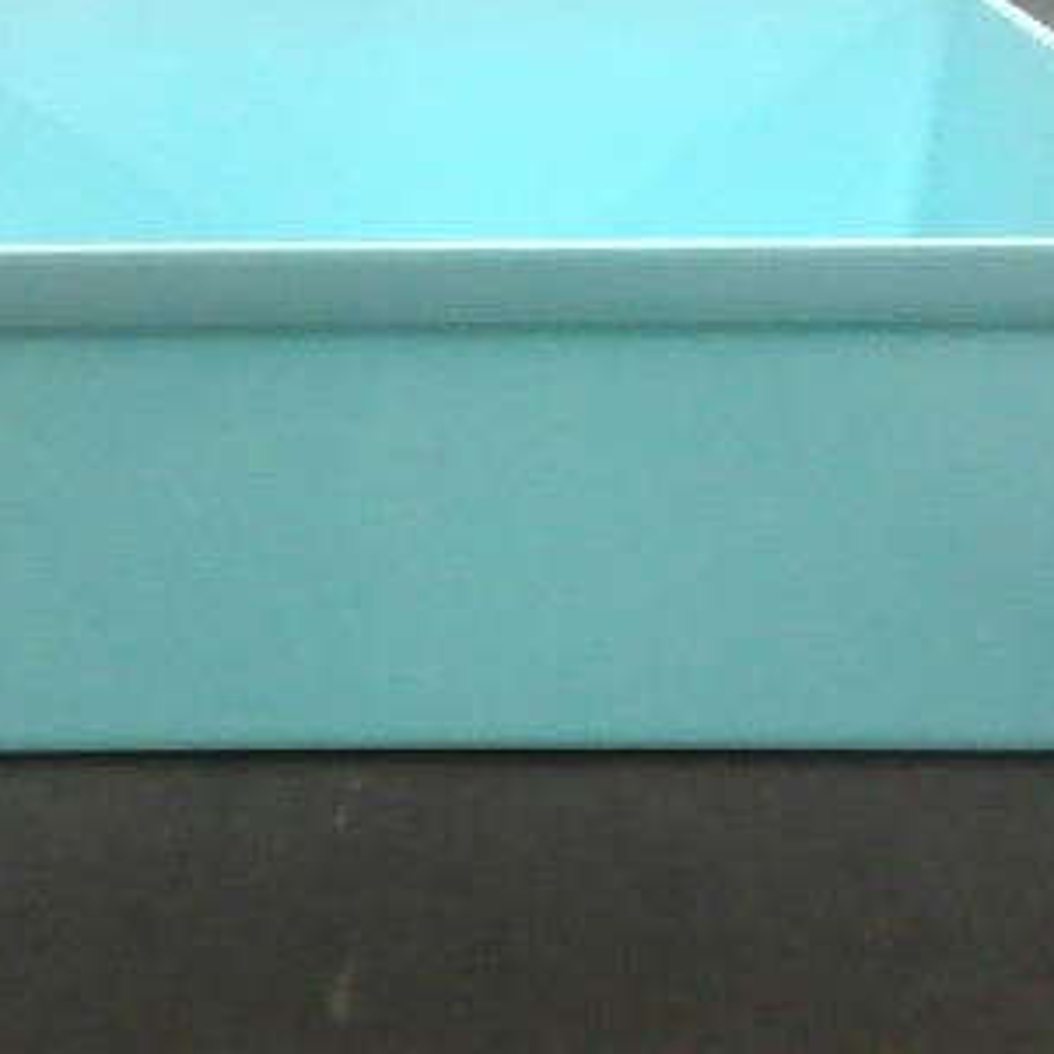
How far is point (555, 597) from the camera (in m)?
0.297
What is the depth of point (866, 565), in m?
0.293
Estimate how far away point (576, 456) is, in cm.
28.5
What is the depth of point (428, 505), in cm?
29.1
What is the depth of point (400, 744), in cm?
30.9
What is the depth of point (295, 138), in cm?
49.5
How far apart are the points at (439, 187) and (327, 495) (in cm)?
22.8
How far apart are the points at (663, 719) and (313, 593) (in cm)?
6.6
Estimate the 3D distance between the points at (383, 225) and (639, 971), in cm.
28.6
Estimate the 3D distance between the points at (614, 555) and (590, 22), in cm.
23.6
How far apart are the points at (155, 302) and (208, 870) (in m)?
0.095
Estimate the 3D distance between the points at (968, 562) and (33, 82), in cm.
31.4
